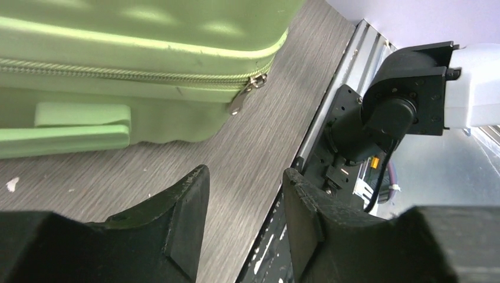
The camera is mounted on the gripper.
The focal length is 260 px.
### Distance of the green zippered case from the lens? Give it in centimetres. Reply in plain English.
About 10.8 centimeters from the camera.

